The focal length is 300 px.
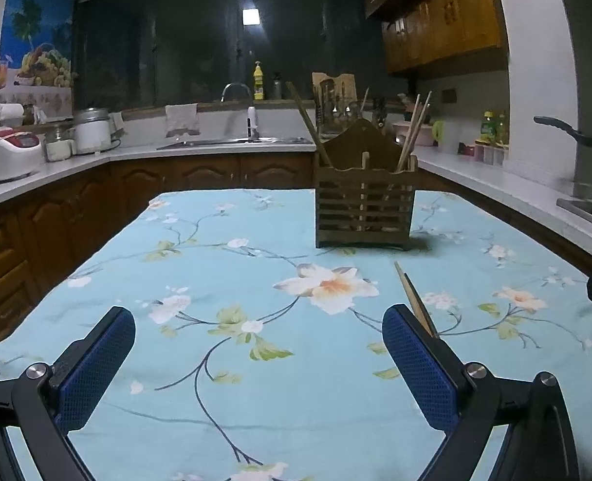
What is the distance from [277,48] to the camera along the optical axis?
1787mm

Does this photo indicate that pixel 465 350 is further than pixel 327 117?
No

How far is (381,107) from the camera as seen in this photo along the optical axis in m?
1.665

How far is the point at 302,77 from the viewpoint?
1.856 meters

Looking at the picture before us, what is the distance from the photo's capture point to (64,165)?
1087mm

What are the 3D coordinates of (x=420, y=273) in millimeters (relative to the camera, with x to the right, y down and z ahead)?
(161, 44, 361)

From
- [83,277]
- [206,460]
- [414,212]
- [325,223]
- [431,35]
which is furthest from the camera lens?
[431,35]

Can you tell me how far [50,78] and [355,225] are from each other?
2.298 m

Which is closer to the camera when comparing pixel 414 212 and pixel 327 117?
pixel 414 212

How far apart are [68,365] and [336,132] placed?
182.8cm

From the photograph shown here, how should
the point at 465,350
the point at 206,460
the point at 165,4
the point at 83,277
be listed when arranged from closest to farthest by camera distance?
the point at 206,460, the point at 465,350, the point at 83,277, the point at 165,4

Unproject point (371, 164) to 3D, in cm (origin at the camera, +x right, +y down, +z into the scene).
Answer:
(11.8, -11.5, 44.3)

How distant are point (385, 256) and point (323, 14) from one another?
82.79 inches

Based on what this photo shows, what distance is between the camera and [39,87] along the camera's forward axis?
4.107 feet

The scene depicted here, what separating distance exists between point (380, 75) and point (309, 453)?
225.8 centimetres

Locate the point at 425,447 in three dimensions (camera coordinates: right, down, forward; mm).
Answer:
(88, 133, 147)

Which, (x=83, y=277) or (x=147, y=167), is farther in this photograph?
(x=147, y=167)

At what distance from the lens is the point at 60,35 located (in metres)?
1.309

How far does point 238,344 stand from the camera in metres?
0.242

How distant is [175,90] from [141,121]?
340mm

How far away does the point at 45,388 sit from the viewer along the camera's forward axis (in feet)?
0.163

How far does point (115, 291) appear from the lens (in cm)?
29.5

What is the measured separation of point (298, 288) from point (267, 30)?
2.084m
